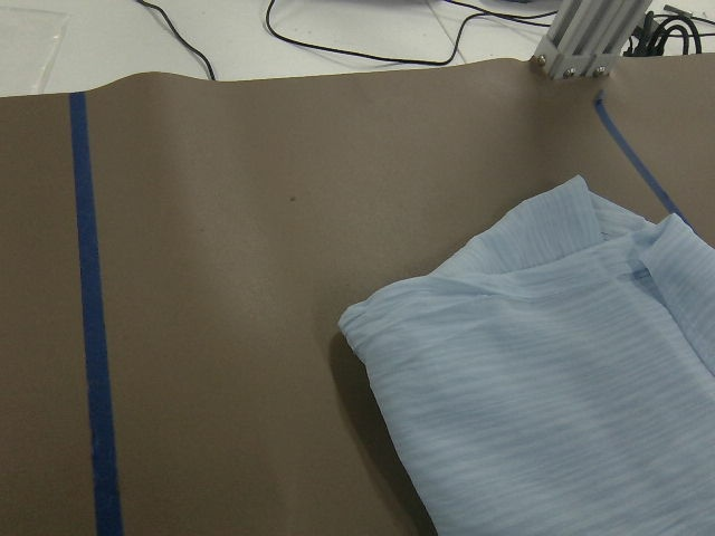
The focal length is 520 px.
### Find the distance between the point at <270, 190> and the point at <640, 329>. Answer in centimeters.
24.6cm

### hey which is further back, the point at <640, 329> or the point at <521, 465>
the point at <640, 329>

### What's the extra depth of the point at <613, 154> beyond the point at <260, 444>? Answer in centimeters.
16.5cm

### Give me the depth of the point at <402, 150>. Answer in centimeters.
37.4cm

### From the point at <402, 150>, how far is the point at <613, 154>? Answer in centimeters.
17.5cm

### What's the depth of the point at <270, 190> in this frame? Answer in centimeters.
33.3cm

